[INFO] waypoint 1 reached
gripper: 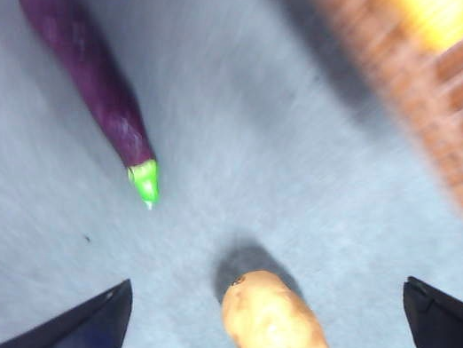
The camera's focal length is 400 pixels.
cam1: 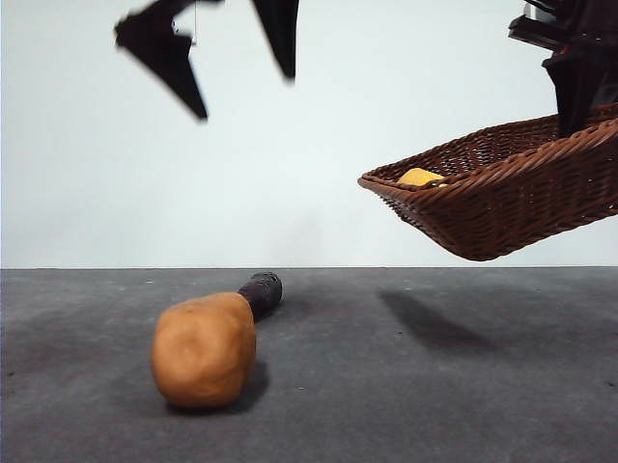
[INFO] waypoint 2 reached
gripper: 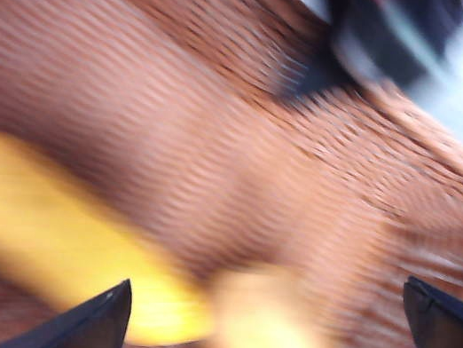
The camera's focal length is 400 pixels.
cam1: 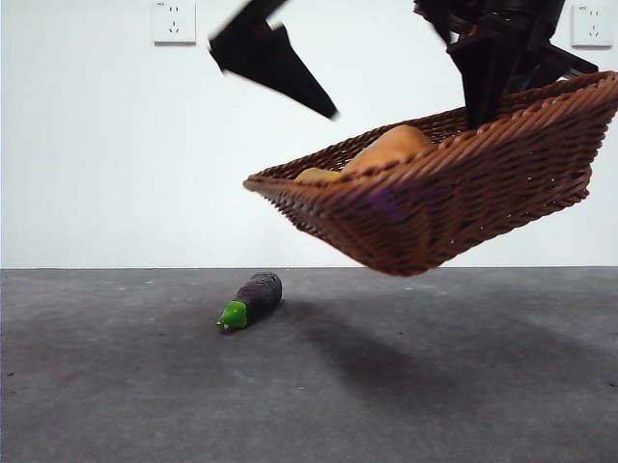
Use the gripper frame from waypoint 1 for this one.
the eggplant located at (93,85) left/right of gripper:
Left
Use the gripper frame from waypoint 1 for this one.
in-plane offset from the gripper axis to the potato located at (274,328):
4 mm to the right, then 98 mm down
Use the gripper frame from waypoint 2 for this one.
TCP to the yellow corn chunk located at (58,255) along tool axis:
59 mm
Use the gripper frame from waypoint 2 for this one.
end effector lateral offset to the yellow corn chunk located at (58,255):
100 mm to the left
